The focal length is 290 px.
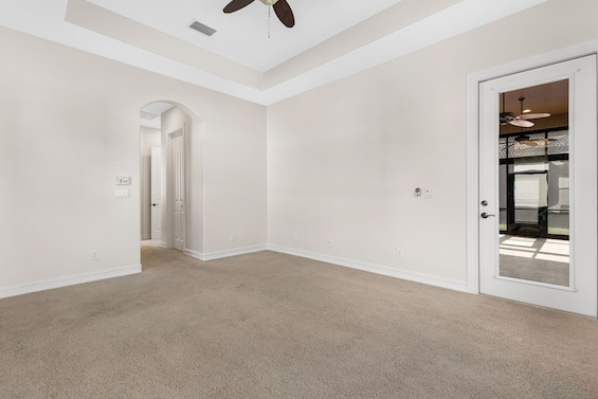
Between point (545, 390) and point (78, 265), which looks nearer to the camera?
point (545, 390)

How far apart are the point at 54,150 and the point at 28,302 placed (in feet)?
5.81

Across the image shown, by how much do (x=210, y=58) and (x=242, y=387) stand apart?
4426 mm

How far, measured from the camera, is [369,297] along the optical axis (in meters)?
3.32

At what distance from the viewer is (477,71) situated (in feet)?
11.0

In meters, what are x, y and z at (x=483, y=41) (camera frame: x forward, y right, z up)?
(3.32, 2.07, 1.79)

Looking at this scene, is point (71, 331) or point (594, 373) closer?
point (594, 373)

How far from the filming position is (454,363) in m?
2.05

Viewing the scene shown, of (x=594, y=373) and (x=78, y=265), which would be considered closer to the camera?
(x=594, y=373)

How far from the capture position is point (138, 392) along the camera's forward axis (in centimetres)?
170

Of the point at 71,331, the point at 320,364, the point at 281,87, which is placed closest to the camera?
the point at 320,364

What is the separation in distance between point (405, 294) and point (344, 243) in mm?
1498

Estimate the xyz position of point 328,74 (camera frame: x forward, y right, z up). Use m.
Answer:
(4.63, 0.47, 2.00)

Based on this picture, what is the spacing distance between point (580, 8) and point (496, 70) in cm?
75

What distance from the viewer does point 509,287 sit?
324 cm

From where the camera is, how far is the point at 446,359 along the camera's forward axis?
210 cm

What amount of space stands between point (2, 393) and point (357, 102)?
4.69 meters

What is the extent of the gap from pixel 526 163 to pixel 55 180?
5486mm

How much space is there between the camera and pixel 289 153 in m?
5.64

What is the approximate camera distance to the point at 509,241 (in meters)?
3.30

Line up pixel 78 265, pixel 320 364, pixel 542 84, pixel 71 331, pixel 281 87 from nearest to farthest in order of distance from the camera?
pixel 320 364, pixel 71 331, pixel 542 84, pixel 78 265, pixel 281 87

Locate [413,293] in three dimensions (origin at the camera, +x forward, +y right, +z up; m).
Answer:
(3.45, 1.32, -1.08)

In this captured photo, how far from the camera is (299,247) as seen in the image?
551 centimetres
